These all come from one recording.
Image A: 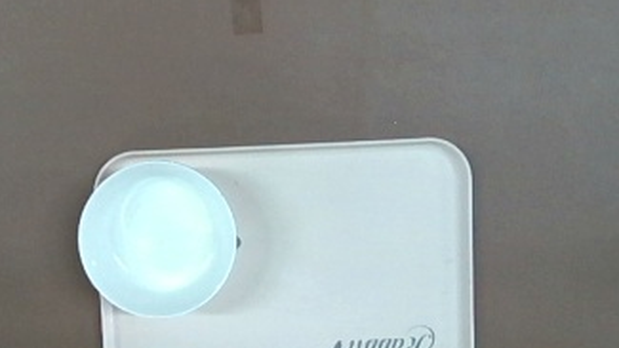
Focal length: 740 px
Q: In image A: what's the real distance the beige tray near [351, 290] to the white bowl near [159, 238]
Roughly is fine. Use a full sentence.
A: The distance of the beige tray near [351, 290] from the white bowl near [159, 238] is about 164 mm.
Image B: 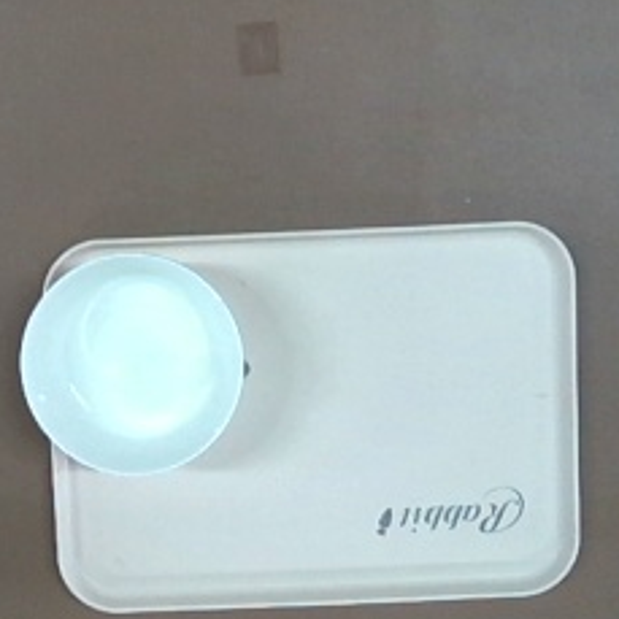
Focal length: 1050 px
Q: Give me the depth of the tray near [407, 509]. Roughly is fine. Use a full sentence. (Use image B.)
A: The camera sees the tray near [407, 509] at a depth of 615 mm.
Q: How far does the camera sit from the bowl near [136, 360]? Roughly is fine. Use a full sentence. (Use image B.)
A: Seen from the camera, the bowl near [136, 360] lies at a depth of 594 mm.
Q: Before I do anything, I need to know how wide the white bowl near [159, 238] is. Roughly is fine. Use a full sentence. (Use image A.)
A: The physical width of the white bowl near [159, 238] comes out to 121 mm.
